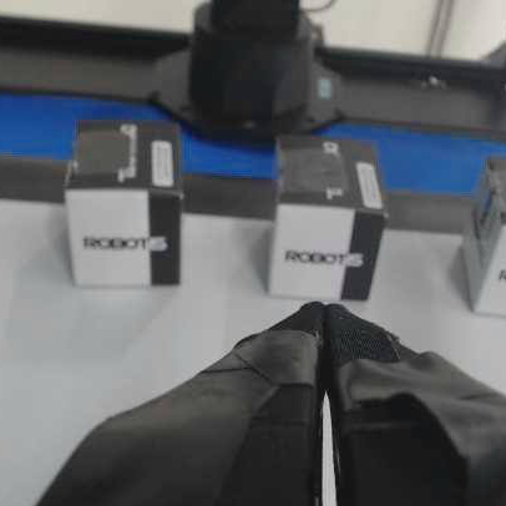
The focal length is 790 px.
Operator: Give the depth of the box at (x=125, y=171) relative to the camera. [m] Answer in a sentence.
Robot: The depth at the box at (x=125, y=171) is 0.344 m.
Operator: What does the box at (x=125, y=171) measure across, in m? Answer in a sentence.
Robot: The span of the box at (x=125, y=171) from edge to edge is 0.048 m.
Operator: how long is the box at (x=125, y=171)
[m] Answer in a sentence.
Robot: End to end, the box at (x=125, y=171) spans about 0.077 m.
